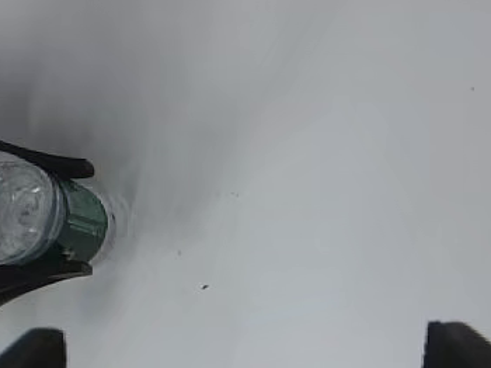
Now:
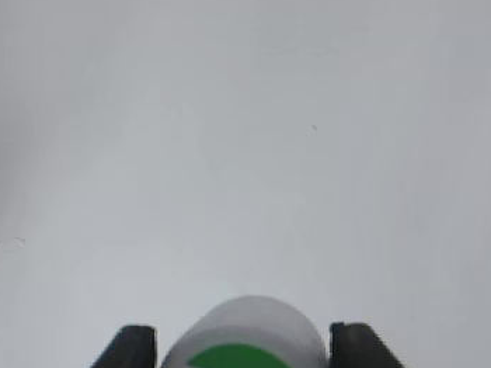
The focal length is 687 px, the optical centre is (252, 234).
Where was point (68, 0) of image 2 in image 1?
[272, 12]
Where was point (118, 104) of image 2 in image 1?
[308, 85]
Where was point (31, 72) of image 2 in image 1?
[244, 67]
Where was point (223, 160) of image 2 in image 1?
[393, 123]
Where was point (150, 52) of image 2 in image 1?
[333, 43]
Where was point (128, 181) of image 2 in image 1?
[315, 145]
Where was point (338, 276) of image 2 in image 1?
out of view
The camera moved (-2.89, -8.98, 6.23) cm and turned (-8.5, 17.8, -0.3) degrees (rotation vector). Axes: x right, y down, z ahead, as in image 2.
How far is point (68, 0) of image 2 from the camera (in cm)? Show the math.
Match in image 1: (272, 12)
Lens distortion: small
Corrected for the turn = (272, 12) rotated by (8.5, -17.8, 0.3) degrees = (49, -121)
Disparity in y = -121 - 0 = -121 px
Pixels from centre = -121 - 234 = -355 px
Depth = (focal length · move down - pixels from centre · move ahead) / disparity = (687 · (-8.98) - (-355) · 6.23) / (-121) = (-6169.26 - (-2211.65)) / (-121) = -3957.61 / (-121) = 32.7 cm
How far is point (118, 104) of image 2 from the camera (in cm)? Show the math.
Match in image 1: (308, 85)
Lens distortion: small
Corrected for the turn = (308, 85) rotated by (8.5, -17.8, 0.3) degrees = (90, -32)
Disparity in y = -32 - 104 = -136 px
Pixels from centre = -32 - 234 = -266 px
Depth = (focal length · move down - pixels from centre · move ahead) / disparity = (687 · (-8.98) - (-266) · 6.23) / (-136) = (-6169.26 - (-1657.18)) / (-136) = -4512.08 / (-136) = 33.2 cm
